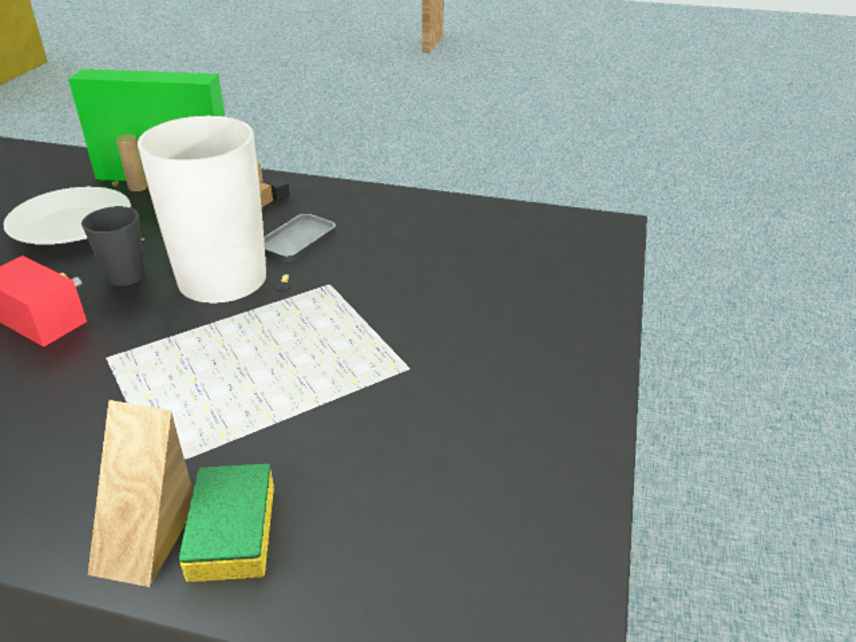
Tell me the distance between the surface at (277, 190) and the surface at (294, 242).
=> 146 millimetres
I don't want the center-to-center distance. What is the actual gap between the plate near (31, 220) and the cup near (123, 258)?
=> 71 millimetres
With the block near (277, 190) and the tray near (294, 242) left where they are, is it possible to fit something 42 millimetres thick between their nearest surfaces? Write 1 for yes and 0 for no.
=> 1
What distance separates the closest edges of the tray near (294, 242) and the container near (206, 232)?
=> 17 millimetres
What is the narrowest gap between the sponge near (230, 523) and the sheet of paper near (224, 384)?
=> 50 millimetres
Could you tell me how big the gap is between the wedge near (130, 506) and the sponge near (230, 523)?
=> 4 millimetres
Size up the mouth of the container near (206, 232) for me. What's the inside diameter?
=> 128 millimetres
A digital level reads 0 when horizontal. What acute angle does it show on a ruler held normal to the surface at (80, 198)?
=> 66 deg
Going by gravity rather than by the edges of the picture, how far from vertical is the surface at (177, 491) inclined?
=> 0 deg
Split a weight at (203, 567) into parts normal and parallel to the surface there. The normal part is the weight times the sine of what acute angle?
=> 1 deg
